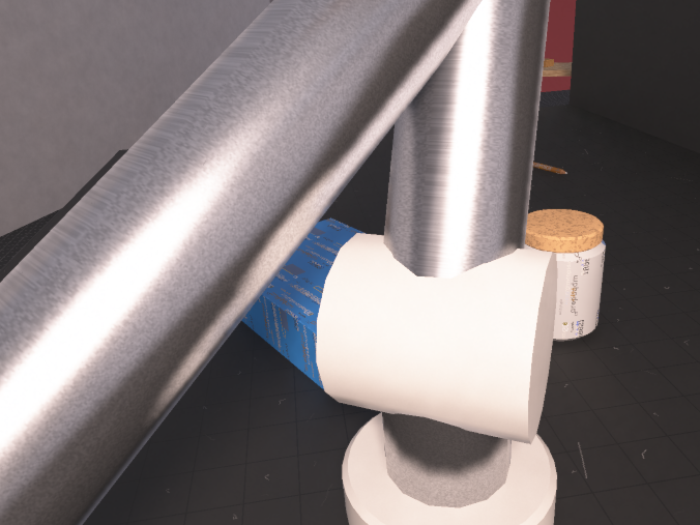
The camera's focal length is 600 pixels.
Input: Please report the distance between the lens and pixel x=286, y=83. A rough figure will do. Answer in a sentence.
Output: From where the picture was taken, pixel x=286, y=83 is about 9 inches away.
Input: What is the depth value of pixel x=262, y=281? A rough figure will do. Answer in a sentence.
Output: The distance from the camera to pixel x=262, y=281 is 9 inches.
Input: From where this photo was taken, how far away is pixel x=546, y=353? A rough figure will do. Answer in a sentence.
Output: The distance between the camera and pixel x=546, y=353 comes out to 13 inches.
